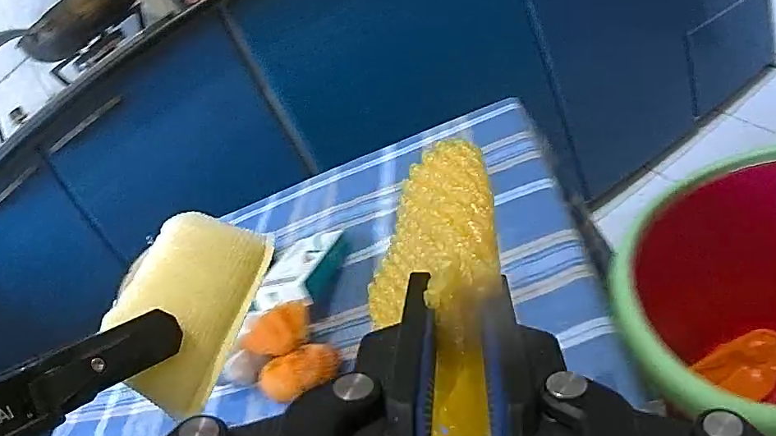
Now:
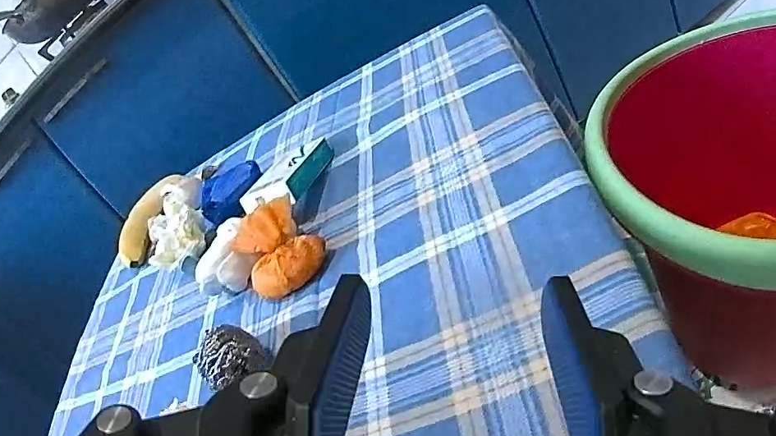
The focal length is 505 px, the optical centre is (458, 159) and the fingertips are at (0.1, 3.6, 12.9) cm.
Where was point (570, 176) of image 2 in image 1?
[597, 322]
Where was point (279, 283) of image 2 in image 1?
[290, 390]
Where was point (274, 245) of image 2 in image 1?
[286, 349]
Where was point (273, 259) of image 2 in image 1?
[284, 363]
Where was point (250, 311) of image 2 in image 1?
[257, 406]
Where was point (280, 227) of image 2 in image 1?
[293, 331]
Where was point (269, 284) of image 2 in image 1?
[279, 389]
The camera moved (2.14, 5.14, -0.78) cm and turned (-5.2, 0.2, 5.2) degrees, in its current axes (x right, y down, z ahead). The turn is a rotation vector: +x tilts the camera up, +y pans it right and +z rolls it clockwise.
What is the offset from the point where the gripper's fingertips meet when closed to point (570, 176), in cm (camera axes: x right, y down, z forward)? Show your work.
Same point in image 1: (597, 322)
Lens distortion: too large to triangulate
Depth ≈ 29.0 cm
Right of the camera ≈ 6.6 cm
Down from the camera ≈ 1.0 cm
From the fingertips = (right, down, depth) − fingertips = (6.6, 1.0, 29.0) − (0.1, 3.6, 12.9) = (6.5, -2.6, 16.1) cm
Is that point where the fingertips would close? no
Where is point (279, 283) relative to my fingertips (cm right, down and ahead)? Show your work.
Same point in image 1: (290, 390)
Lens distortion: too large to triangulate
Depth ≈ 31.7 cm
Right of the camera ≈ -12.0 cm
Down from the camera ≈ 8.4 cm
From the fingertips = (right, down, depth) − fingertips = (-12.0, 8.4, 31.7) − (0.1, 3.6, 12.9) = (-12.1, 4.8, 18.8) cm
Is that point where the fingertips would close? no
